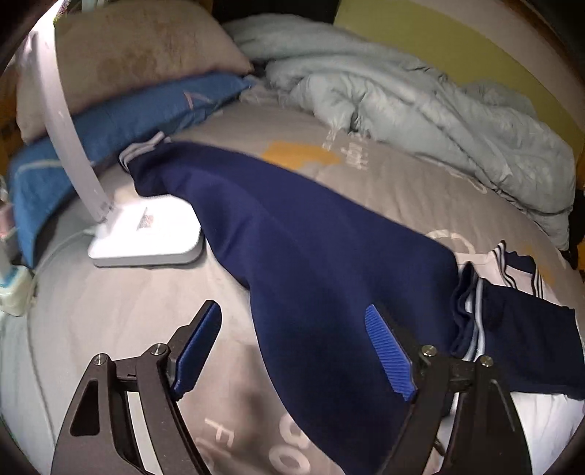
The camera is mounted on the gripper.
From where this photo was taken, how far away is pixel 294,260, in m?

0.164 meters

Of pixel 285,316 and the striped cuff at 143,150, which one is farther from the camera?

The striped cuff at 143,150

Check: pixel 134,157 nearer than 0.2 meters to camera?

Nope

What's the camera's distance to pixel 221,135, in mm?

386 millimeters

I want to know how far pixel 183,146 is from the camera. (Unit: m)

0.248 meters

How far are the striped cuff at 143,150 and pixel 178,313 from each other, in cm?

24.4 centimeters

